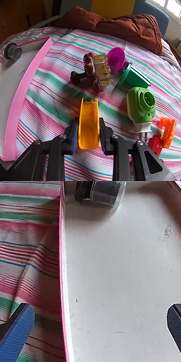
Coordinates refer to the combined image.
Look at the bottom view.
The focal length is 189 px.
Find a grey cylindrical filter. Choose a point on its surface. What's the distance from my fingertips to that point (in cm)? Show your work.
Where the fingertips would meet: pixel (99, 301), depth ~ 13.1 cm
Grey cylindrical filter: pixel (98, 189), depth ~ 24.5 cm
Ahead = object depth - fingertip depth = 24.5 - 13.1 = 11.4 cm
Right of the fingertips ~ -0.1 cm
Down from the fingertips ~ -12.0 cm
Total distance = sqrt(ahead**2 + right**2 + down**2) = sqrt(11.4**2 + (-0.1)**2 + (-12.0)**2) = 16.6 cm
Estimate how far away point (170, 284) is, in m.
0.197
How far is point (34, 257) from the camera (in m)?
0.204
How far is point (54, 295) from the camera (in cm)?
18.6
